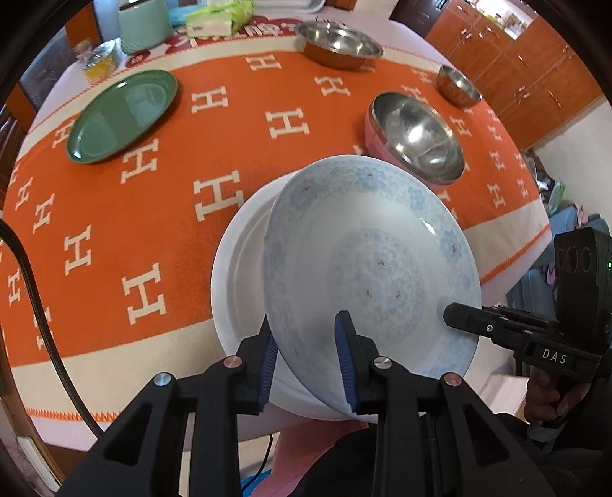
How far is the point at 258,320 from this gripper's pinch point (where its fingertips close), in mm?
56

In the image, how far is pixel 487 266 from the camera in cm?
25.7

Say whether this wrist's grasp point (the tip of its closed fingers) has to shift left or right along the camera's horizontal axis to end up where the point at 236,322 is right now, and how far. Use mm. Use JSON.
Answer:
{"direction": "left", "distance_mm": 51}

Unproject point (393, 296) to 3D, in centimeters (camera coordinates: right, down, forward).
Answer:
(6.3, 2.7, 15.9)

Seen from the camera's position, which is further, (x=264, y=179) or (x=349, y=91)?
(x=349, y=91)

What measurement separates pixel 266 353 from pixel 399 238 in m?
0.14

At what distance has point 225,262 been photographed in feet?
0.58

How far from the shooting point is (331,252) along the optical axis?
0.15 metres

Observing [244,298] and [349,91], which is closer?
[244,298]

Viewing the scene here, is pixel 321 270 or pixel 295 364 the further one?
pixel 321 270

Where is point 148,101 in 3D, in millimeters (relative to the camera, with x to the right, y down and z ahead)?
(-208, -209, 207)

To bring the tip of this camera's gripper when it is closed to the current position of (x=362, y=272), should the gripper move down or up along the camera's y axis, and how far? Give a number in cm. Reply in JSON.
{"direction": "up", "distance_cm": 2.6}

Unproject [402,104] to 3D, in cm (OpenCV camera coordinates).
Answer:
(11.0, -17.5, 20.7)

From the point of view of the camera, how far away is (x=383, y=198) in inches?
6.96

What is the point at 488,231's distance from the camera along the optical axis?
0.27 metres

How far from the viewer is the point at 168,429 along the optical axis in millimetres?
48

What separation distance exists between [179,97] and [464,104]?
0.51 m

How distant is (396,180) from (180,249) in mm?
192

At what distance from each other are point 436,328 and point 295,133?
0.24 m

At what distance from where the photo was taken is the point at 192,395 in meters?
0.06

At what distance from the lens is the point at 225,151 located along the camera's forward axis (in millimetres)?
217

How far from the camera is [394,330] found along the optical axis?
149mm

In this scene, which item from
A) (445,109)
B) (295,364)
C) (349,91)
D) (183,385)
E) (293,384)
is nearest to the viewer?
(183,385)

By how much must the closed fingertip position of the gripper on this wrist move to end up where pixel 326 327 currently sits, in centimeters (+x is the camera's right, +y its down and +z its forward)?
(1.3, 0.5, 0.2)

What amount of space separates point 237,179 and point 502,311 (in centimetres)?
27.2

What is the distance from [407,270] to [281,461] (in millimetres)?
319

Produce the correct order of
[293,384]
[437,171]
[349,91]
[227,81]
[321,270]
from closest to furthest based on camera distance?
[321,270]
[293,384]
[437,171]
[227,81]
[349,91]
